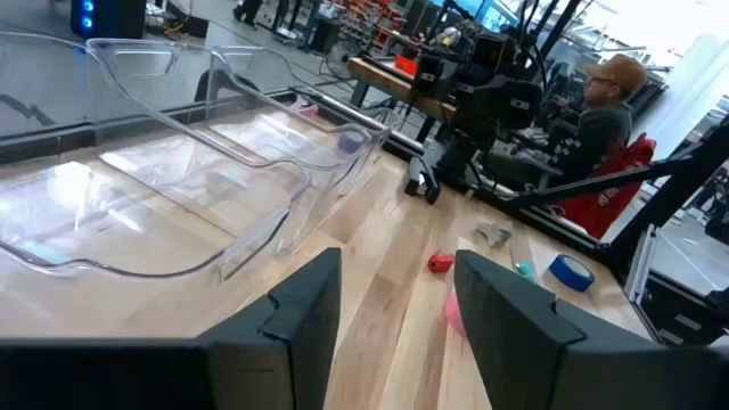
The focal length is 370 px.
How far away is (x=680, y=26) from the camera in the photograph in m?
3.429

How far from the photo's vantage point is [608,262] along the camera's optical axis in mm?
725

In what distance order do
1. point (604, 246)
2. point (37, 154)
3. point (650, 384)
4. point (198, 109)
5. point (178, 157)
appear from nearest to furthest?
1. point (650, 384)
2. point (37, 154)
3. point (178, 157)
4. point (198, 109)
5. point (604, 246)

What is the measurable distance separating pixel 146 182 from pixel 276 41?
183.07 inches

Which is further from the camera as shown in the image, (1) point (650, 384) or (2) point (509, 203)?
(2) point (509, 203)

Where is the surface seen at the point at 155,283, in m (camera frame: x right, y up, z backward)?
(-0.160, -0.056, -0.277)

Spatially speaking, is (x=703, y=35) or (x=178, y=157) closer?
(x=178, y=157)

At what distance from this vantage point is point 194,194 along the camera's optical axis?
1.262 feet

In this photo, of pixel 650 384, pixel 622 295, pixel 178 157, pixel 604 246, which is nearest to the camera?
pixel 650 384

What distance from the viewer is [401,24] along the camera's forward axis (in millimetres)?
3516

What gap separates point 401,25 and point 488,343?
3.880 meters

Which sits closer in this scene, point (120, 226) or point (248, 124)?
point (120, 226)

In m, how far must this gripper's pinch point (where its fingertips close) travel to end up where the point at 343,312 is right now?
0.236

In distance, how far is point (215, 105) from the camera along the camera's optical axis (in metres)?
0.562

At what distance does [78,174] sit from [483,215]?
597 millimetres

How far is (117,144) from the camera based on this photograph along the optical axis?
1.316 feet

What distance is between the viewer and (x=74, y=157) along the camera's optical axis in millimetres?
352

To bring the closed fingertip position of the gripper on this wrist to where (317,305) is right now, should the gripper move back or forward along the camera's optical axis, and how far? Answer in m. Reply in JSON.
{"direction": "back", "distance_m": 0.036}

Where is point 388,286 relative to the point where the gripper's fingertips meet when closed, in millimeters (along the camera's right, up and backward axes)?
(13, -63, -281)

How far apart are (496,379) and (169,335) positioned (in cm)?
23.6

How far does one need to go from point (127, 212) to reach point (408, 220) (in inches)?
13.68

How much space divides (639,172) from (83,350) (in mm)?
798

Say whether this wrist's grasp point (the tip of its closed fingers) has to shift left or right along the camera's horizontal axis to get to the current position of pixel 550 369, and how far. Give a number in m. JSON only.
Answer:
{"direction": "right", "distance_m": 0.021}

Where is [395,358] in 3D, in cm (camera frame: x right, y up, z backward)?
(2.4, -12.6, -31.1)

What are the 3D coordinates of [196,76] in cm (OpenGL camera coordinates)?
(-23.6, 18.2, -50.8)

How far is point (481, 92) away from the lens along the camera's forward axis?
0.508m

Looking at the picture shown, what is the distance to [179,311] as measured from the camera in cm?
26.4
